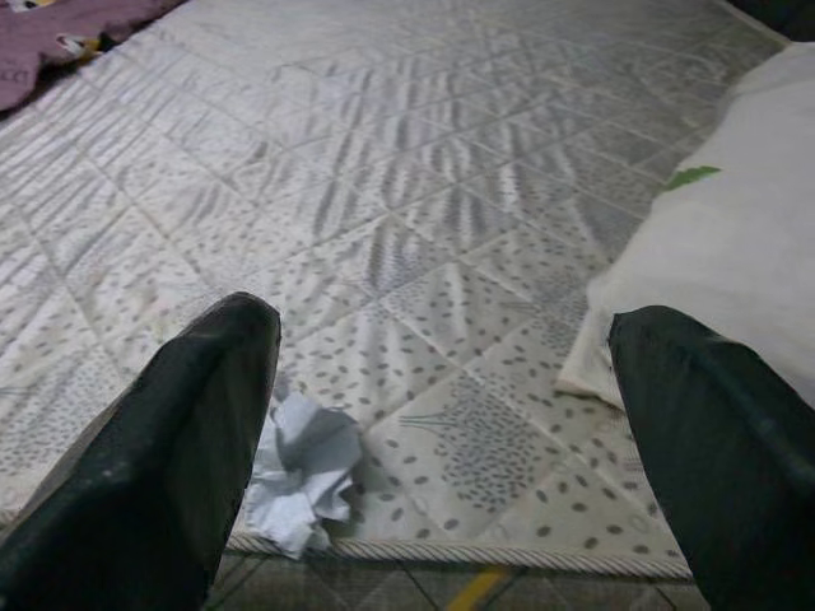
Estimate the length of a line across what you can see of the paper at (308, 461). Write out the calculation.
Physical span ≈ 8.0 cm
Endpoints: (285, 554), (322, 406)
Span in pixels = √((322 - 285)² + (554 - 406)²) = 153 px
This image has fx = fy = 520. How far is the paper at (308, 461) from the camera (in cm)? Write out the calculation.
Distance from the camera = focal length · physical span / span in pixels = 520 · 8.0 / 153 = 27.2 cm
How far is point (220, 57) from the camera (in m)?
0.897
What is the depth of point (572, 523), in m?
0.300
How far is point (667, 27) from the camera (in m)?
1.023
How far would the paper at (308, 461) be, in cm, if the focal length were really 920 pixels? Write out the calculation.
Distance from the camera = focal length · physical span / span in pixels = 920 · 8.0 / 153 = 48.1 cm
